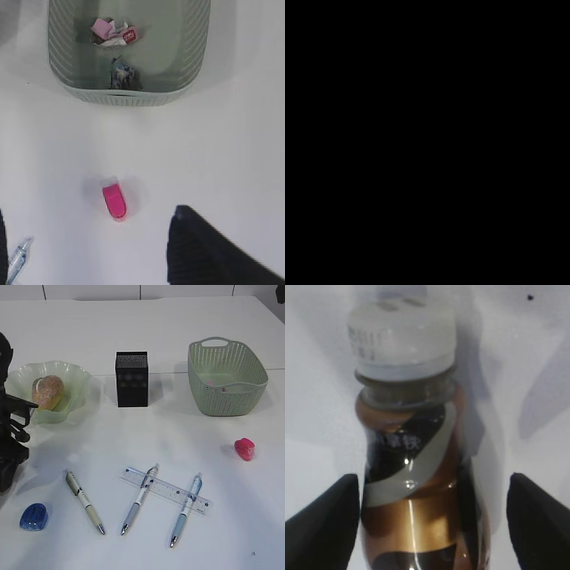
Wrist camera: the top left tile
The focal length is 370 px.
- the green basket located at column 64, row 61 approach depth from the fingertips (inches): 12.8
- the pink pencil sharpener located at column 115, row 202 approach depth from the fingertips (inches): 8.9
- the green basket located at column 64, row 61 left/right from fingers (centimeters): left by 1.6
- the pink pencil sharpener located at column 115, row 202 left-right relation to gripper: right
